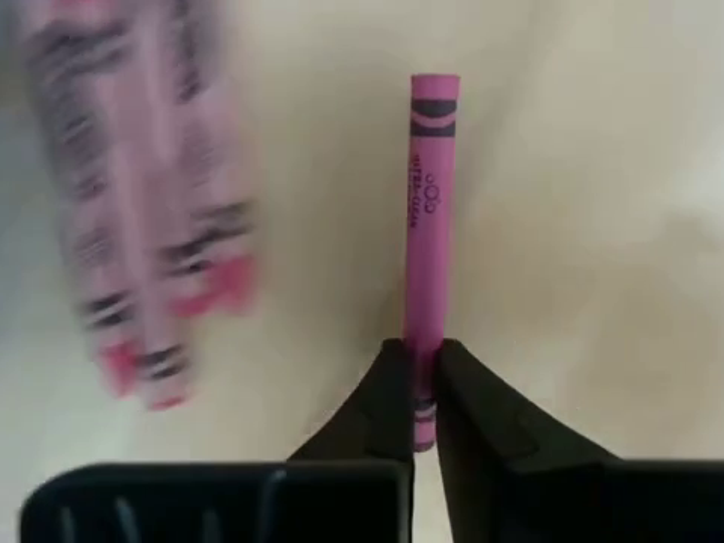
(1) What's the camera's distance to the spot at pixel (305, 32), in metres? Tell me briefly.
Solution: The camera is 0.092 m from the spot at pixel (305, 32).
(2) What depth would a depth sensor at the camera report for the magenta crayon at (424, 213), in metres? Tell me briefly.
Solution: Estimated at 0.090 m.
(3) What's the distance to the spot at pixel (151, 225) from the camera position, in metres? Tell me briefly.
Solution: Roughly 0.093 m from the viewpoint.
(4) how far away is the spot at pixel (587, 361) from the camera in this shot
Answer in metres. Tell me briefly.
Solution: About 0.118 m.
(5) Give me the range from the camera to the spot at pixel (23, 273). Answer in metres. Tell me briefly.
Solution: Close to 0.102 m.
(6) Say the depth of the spot at pixel (519, 112). Answer in metres. Tell me briefly.
Solution: 0.099 m, roughly.
